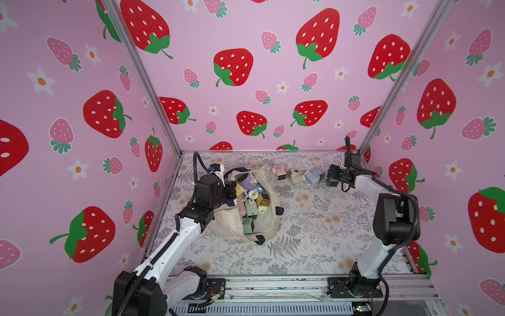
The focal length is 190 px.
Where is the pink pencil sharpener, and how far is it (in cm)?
(280, 169), 107.6 cm
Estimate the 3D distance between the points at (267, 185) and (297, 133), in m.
0.468
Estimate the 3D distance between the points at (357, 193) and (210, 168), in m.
0.801
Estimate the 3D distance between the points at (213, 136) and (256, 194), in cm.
48.6
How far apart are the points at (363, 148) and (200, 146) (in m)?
1.058
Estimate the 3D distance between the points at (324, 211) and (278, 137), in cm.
51.3
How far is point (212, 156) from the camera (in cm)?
122.0
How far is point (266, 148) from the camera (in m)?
1.271
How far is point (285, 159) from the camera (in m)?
1.201
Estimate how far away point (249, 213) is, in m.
0.895
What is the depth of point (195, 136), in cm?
118.5
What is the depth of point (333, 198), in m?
1.021
